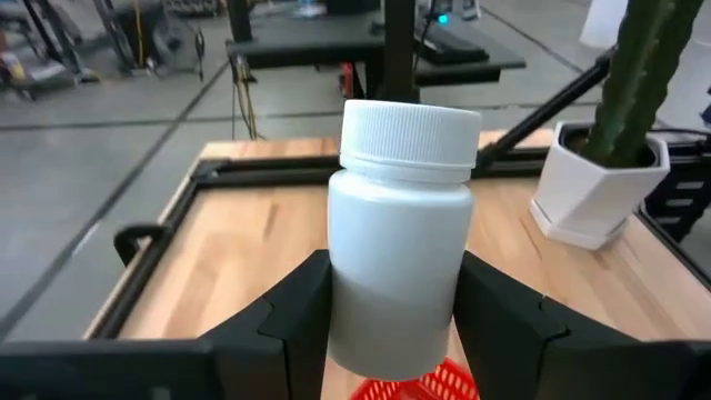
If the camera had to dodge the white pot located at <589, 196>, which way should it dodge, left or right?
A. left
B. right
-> A
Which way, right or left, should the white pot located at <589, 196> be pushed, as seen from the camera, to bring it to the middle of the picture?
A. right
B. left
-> B
